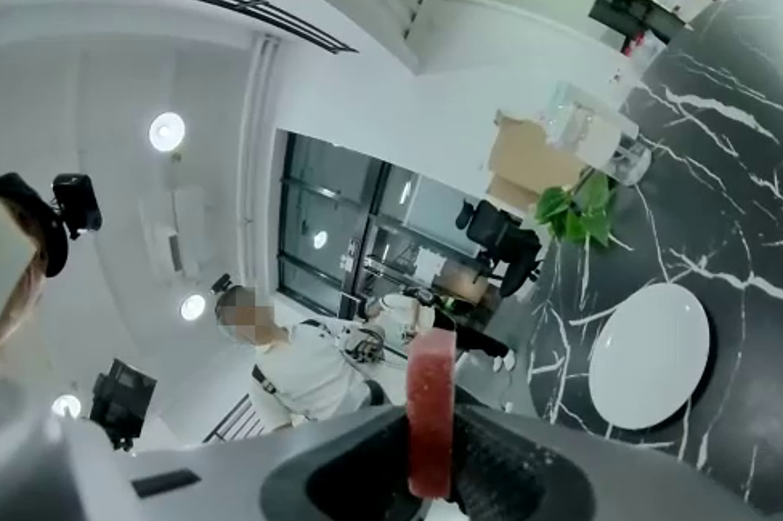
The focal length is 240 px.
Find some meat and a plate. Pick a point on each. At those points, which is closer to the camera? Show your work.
Meat: pixel (429, 411), depth: about 8.9 cm
Plate: pixel (650, 355), depth: about 18.9 cm
Compare the depths: 8.9 < 18.9
Answer: meat
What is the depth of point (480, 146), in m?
2.719
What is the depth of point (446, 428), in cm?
8.8
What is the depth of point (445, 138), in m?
2.785
